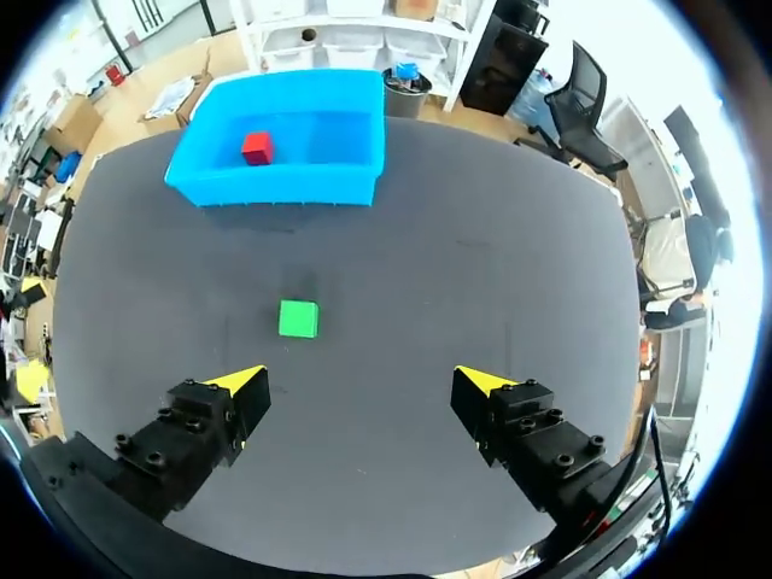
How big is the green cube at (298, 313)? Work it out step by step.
True span ≈ 3.0 cm
Edges: (297, 336), (300, 300)
Apparent span = √((300 - 297)² + (336 - 300)²) = 36 px
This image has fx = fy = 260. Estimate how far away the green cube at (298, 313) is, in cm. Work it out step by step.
Depth = focal length × true span / apparent span = 260 × 3.0 / 36 = 21.7 cm
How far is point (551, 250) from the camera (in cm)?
27.1
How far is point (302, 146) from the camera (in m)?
0.272
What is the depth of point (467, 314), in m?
0.246
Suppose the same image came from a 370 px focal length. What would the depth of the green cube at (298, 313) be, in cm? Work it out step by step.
Depth = focal length × true span / apparent span = 370 × 3.0 / 36 = 30.8 cm
